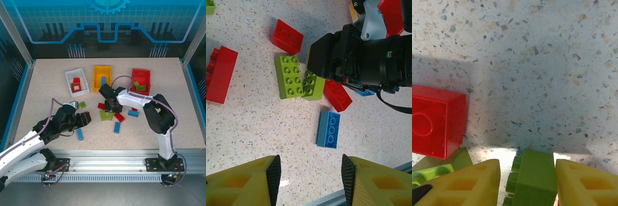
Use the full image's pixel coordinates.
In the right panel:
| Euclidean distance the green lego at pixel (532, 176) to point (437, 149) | 5.1 cm |
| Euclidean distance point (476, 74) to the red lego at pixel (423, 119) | 3.7 cm |
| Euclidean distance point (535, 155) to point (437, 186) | 5.5 cm |
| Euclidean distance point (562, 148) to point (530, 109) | 3.2 cm |
